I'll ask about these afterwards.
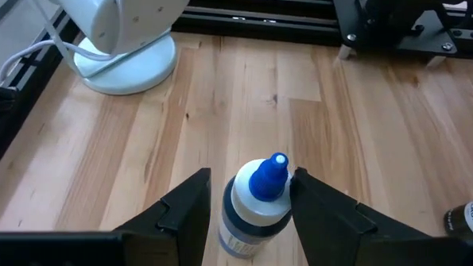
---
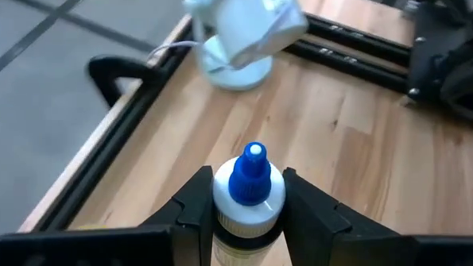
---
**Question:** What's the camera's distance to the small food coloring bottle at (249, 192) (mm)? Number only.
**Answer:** 83

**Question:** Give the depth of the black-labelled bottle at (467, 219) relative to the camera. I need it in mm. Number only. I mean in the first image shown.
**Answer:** 184

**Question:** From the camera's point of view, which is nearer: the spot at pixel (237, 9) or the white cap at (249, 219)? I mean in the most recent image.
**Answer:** white cap at (249, 219)

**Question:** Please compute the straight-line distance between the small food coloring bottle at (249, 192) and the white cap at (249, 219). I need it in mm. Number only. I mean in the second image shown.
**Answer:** 12

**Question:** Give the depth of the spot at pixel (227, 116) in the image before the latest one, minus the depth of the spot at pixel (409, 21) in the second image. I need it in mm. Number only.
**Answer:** -192

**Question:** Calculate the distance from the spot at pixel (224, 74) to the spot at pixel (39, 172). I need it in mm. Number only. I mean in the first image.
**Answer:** 190

